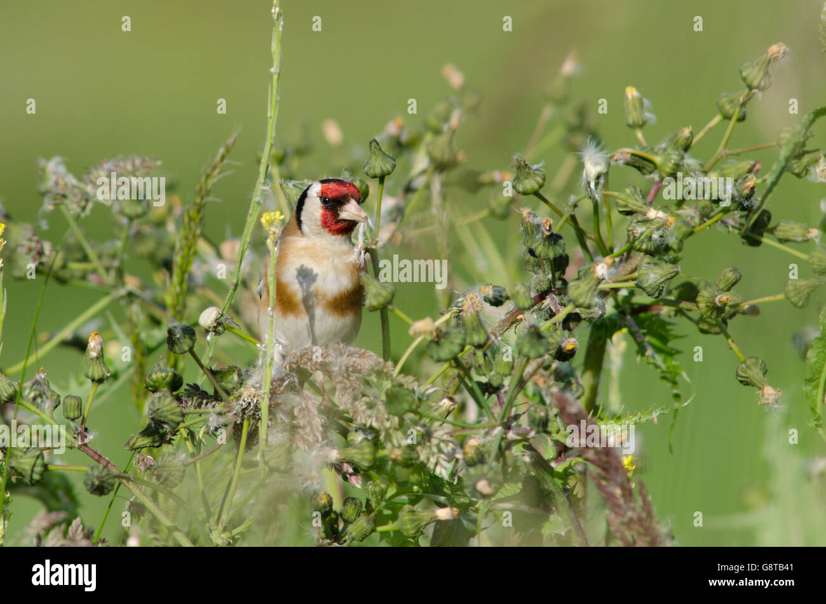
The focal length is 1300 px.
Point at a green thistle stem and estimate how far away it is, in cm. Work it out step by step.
Location: (236, 474)
Edges: (220, 526), (248, 418)
Apparent span = √((248 - 220)² + (526 - 418)²) = 112 px
Real span ≈ 3.9 cm
Distance = focal length × real span / apparent span = 1300 × 3.9 / 112 = 45.3 cm
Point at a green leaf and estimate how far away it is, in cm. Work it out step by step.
Location: (661, 349)
Edges: (647, 314), (679, 399)
Apparent span = √((679 - 647)² + (399 - 314)²) = 91 px
Real span ≈ 3.7 cm
Distance = focal length × real span / apparent span = 1300 × 3.7 / 91 = 52.9 cm
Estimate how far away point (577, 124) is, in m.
0.65
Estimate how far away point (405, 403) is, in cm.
43.1
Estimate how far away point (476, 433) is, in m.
0.45
